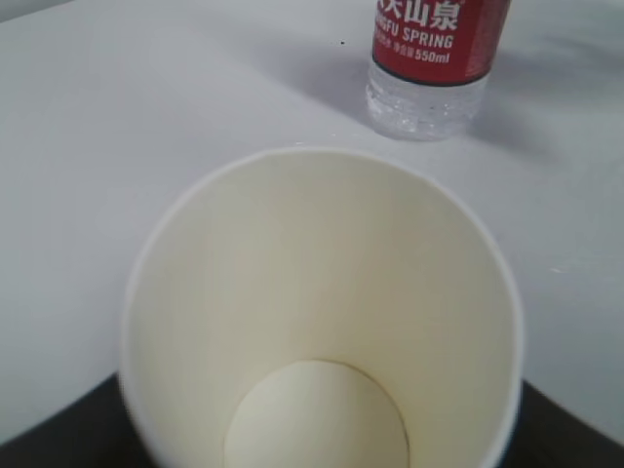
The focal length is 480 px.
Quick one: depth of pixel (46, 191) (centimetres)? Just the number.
20.8
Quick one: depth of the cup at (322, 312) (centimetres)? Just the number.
13.7
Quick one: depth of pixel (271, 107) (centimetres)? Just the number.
26.4
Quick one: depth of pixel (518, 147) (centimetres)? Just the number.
24.3
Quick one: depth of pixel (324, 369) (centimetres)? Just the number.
15.0
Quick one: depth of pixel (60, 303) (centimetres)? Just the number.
16.7
